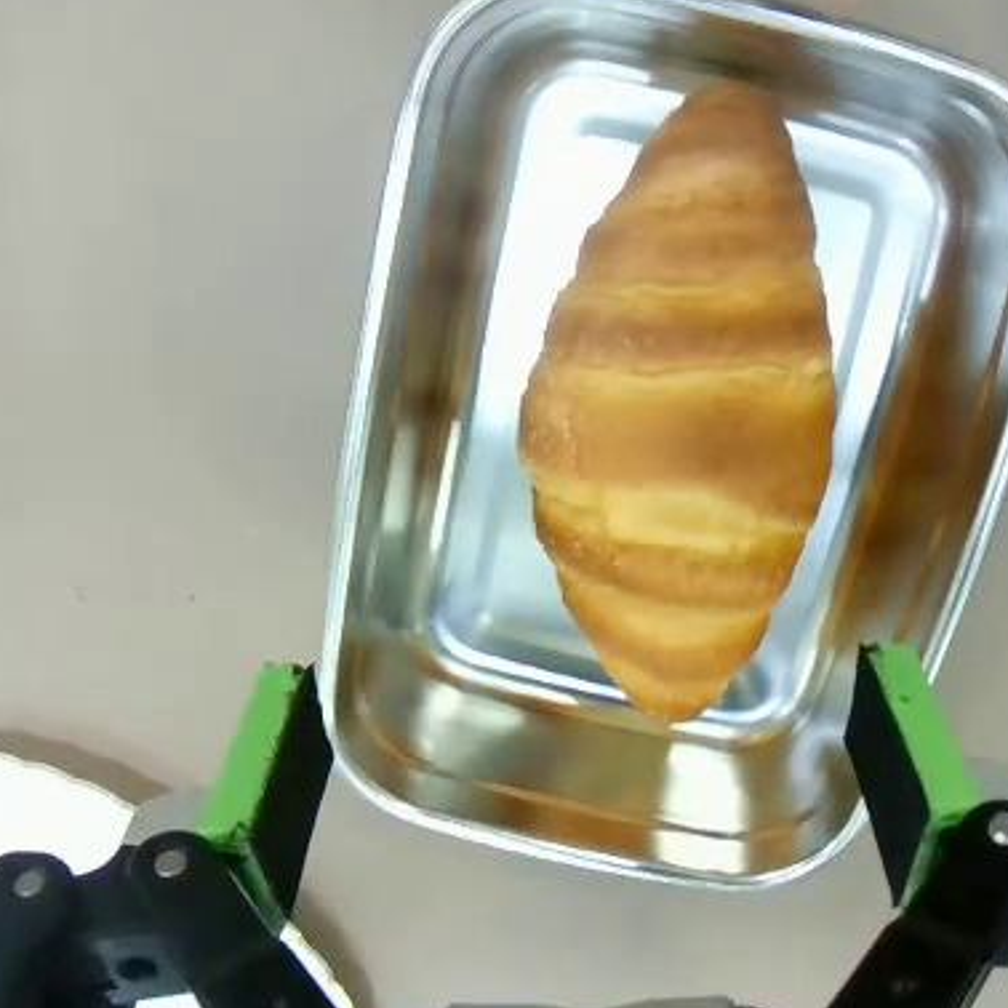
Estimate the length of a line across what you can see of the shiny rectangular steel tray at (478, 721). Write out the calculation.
Real size ≈ 12.9 cm
Edge pixels: (359, 362), (997, 504)
Apparent size = √((997 − 359)² + (504 − 362)²) = 654 px
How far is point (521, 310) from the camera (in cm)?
23.1
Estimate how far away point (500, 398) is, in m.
0.238
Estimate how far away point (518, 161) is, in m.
0.219
